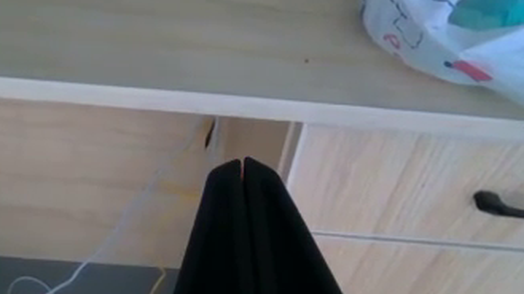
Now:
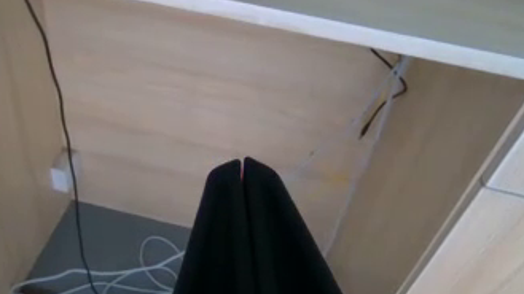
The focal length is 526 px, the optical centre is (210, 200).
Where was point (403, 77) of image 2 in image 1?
hidden
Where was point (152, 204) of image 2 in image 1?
[13, 243]
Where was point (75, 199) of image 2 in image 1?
out of view
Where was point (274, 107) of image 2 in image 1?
[111, 127]
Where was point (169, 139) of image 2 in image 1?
[9, 175]
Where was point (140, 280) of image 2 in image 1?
out of view
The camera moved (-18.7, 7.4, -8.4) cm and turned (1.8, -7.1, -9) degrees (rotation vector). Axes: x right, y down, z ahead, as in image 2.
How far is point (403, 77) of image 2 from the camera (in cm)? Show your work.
In image 1: hidden, so can't triangulate
Depth ≈ 97.2 cm
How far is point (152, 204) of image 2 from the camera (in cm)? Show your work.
In image 1: (13, 243)
Lens distortion: small
Corrected for the turn = (13, 243) rotated by (-1.8, 7.1, 9) degrees = (78, 232)
Shift in x = 78 - 152 = -74 px
Pixels from centre = 78 - 210 = -132 px
Depth = (focal length * move right - pixels from centre * move ahead) / shift = (526 * (-18.7) - (-132) * (-8.4)) / (-74) = (-9836.2 - 1108.8) / (-74) = -10945 / (-74) = 147.9 cm
